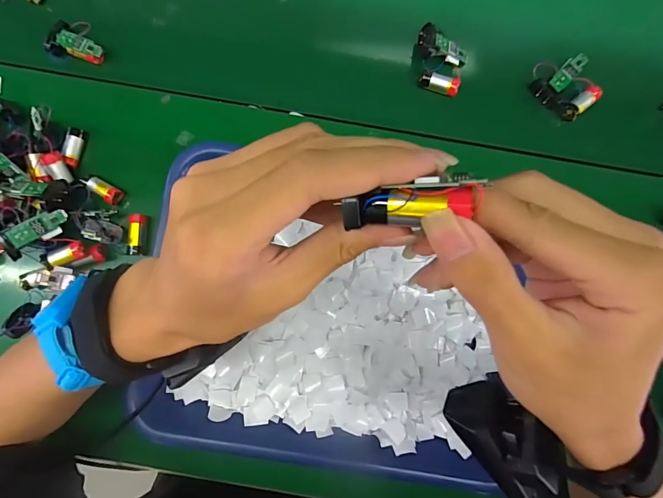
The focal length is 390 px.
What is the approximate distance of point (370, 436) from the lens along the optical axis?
0.333 metres

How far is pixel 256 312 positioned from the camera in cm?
16.8

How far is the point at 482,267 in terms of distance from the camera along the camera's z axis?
0.132 m

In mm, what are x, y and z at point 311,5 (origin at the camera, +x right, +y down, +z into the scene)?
(-29, -359, 572)

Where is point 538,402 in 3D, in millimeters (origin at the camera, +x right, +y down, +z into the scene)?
(82, 61, 158)

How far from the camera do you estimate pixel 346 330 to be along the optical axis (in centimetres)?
35.0

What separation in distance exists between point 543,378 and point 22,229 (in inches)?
14.43

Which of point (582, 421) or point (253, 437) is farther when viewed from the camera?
point (253, 437)

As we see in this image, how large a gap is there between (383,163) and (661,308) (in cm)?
9.9

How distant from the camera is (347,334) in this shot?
0.350 meters

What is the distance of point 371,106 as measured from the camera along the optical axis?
0.637 metres

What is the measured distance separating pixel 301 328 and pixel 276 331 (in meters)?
0.023

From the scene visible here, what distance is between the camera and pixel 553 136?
0.605 metres

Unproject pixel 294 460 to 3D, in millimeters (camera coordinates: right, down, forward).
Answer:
(-31, 175, 326)

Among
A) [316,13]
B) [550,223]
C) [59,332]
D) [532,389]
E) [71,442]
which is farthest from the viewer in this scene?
[316,13]

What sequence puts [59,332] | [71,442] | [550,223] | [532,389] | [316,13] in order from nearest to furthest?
[550,223], [532,389], [59,332], [71,442], [316,13]

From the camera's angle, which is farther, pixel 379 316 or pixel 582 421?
pixel 379 316

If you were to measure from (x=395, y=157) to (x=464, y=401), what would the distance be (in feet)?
0.496

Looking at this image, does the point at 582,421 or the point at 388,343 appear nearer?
the point at 582,421

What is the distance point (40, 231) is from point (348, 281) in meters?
0.257

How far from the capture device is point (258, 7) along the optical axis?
1.781 ft

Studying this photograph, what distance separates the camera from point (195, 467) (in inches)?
13.30

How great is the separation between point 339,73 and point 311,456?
20.96 inches
